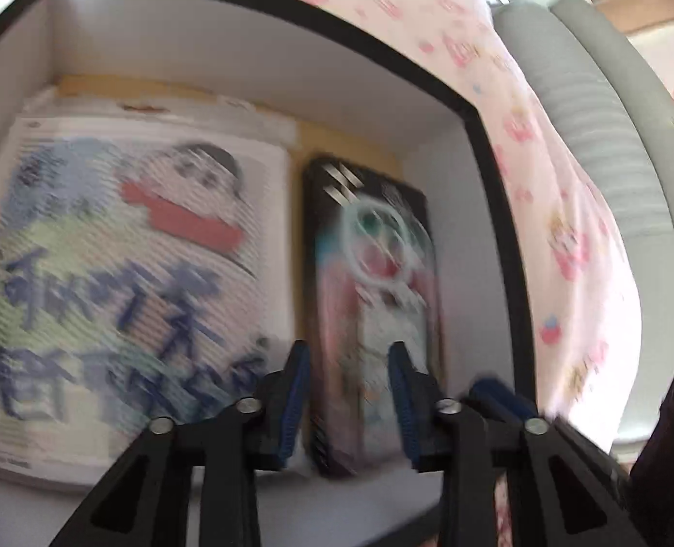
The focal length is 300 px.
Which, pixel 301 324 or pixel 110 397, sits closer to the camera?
pixel 110 397

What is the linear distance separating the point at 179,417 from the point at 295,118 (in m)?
0.205

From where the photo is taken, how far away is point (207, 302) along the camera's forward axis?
14.1cm

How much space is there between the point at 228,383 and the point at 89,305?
0.080 m

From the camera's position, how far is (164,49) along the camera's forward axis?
122 millimetres

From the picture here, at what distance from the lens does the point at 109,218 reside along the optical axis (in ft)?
0.387

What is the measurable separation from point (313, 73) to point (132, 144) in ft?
0.398

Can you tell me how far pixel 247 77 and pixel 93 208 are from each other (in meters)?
0.124

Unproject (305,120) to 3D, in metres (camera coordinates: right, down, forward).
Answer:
(-0.024, -0.115, 0.204)

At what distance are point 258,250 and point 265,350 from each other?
5.4 cm

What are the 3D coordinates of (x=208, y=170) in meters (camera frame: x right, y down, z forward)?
(-0.073, -0.059, 0.154)

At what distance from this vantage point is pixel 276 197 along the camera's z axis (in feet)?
0.575

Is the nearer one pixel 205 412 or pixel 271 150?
pixel 205 412

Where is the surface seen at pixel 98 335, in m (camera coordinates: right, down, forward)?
(-0.111, 0.028, 0.105)

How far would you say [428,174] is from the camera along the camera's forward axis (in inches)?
9.18

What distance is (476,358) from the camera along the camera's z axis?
0.189 m

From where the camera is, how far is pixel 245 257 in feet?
0.517

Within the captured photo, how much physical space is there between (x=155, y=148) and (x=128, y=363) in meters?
0.115

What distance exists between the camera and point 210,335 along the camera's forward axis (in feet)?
0.453

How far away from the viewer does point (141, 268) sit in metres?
0.125

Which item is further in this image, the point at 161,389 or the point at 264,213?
the point at 264,213
